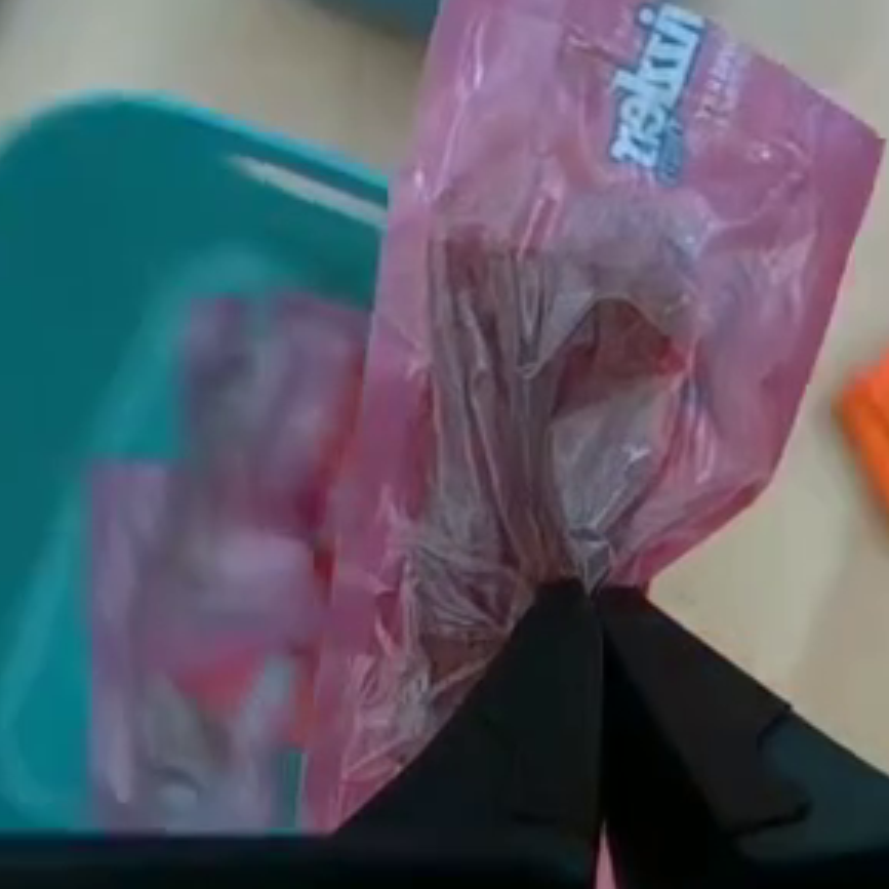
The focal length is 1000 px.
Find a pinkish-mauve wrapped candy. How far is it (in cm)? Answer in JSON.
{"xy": [589, 355], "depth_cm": 11.3}
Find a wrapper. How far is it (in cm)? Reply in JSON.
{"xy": [570, 567], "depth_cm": 11.5}
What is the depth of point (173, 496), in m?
0.286
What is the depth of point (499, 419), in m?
0.114
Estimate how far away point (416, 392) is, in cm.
11.6
